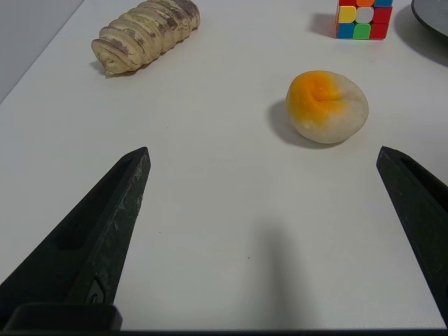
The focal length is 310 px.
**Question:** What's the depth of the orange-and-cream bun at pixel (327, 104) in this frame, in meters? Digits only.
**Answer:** 0.231

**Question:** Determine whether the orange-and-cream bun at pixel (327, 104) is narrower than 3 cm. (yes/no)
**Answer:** No.

